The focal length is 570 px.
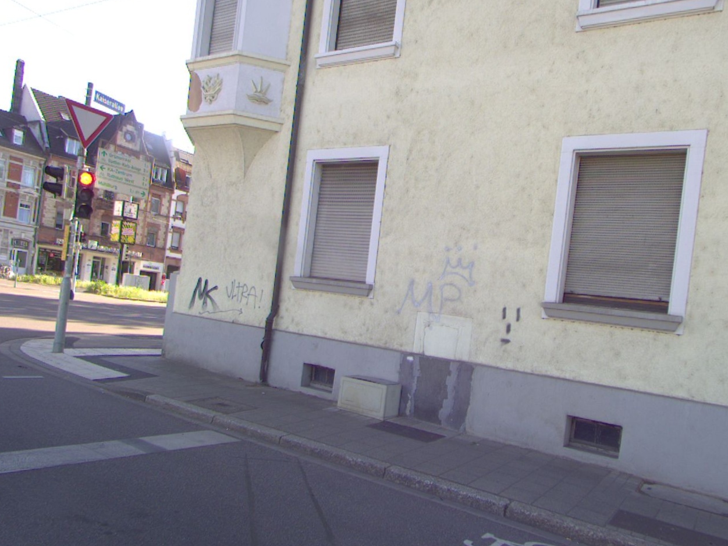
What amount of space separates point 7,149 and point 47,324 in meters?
46.9

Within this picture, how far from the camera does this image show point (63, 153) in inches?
2330

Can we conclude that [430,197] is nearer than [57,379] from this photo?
Yes

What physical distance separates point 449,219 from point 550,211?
4.44 ft

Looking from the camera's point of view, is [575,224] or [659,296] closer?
[659,296]

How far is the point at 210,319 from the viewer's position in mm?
10054

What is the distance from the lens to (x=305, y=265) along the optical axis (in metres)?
9.01

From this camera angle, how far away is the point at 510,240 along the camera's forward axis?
7.03 m

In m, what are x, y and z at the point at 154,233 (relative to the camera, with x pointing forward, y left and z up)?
(67.52, 23.61, 4.20)

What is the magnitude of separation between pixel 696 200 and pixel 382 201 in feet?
13.2

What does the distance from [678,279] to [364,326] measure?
4106mm

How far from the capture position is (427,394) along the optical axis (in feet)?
24.2

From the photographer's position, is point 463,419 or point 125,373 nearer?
point 463,419

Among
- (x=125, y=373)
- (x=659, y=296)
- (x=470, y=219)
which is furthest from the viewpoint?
(x=125, y=373)

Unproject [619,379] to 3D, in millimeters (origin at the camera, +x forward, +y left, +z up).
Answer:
(6127, -2838, -1135)

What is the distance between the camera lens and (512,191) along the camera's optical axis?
23.2ft

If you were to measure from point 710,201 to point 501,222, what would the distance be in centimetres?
231

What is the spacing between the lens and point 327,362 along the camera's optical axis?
8398 millimetres

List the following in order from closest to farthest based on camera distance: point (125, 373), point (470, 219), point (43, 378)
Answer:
1. point (470, 219)
2. point (43, 378)
3. point (125, 373)

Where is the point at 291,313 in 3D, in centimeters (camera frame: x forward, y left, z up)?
(903, 111, -61)

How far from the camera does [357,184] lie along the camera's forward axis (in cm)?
875

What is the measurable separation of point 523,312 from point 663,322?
1.60 m

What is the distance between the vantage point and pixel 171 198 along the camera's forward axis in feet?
226
